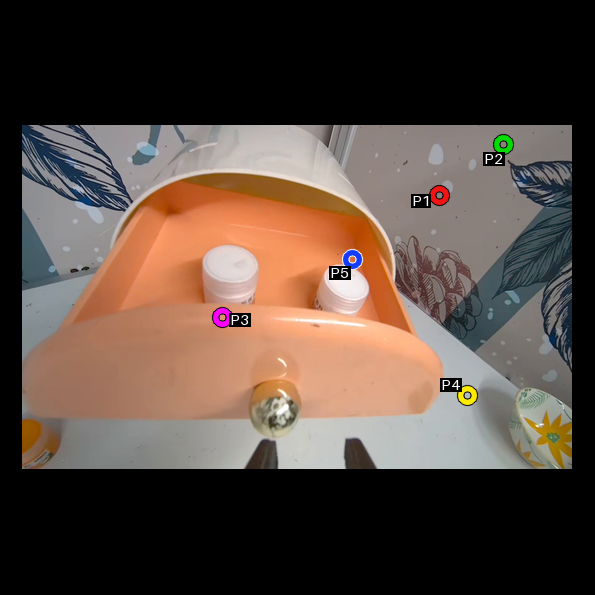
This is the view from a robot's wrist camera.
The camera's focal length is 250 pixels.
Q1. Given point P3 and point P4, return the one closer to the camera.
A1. Point P3.

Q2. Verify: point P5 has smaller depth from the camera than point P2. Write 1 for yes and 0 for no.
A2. 1

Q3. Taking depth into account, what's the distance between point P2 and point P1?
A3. Around 11.6 centimeters.

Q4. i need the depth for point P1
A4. Around 49.4 centimeters.

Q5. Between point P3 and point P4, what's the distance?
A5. Around 45.5 centimeters.

